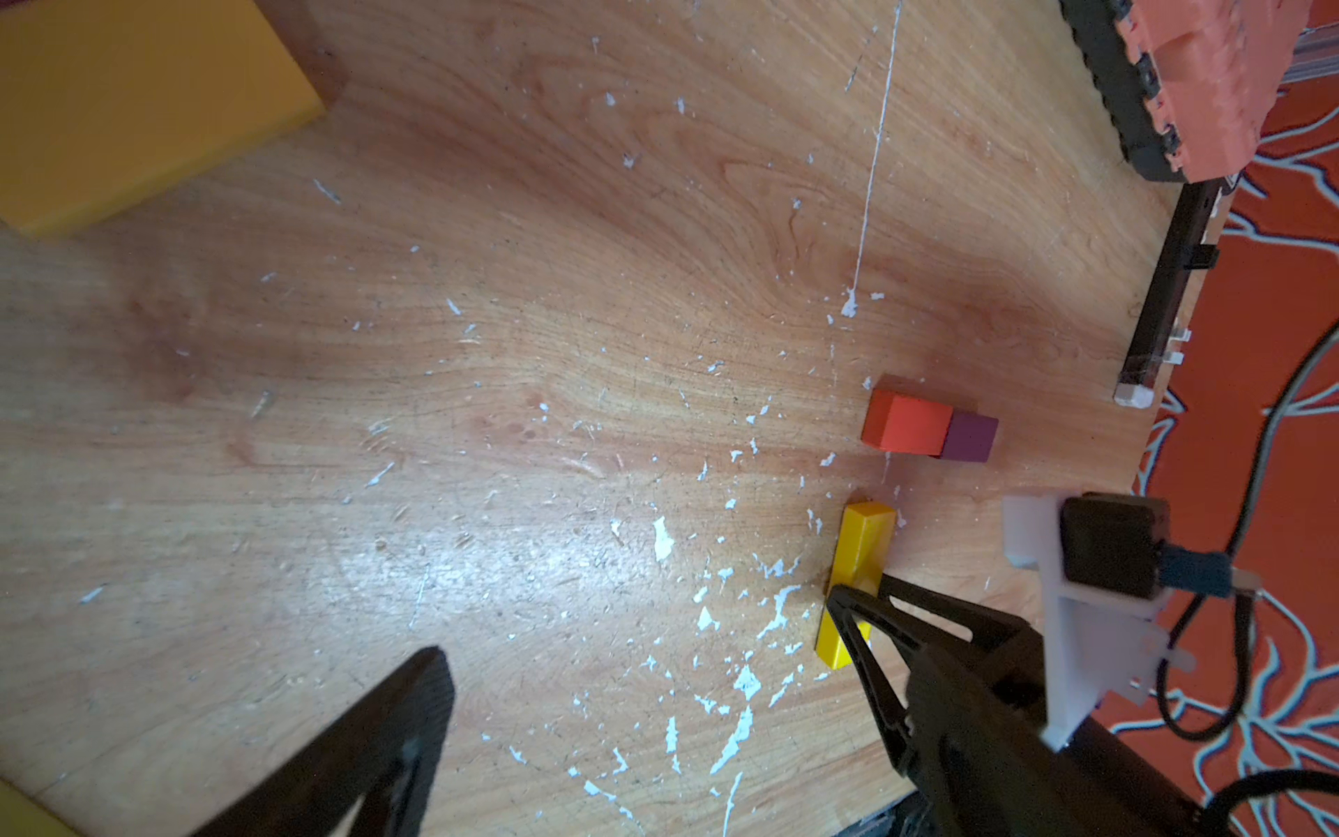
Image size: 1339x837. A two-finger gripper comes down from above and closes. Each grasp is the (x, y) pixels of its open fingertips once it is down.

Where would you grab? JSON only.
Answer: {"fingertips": [[916, 470], [941, 385]]}

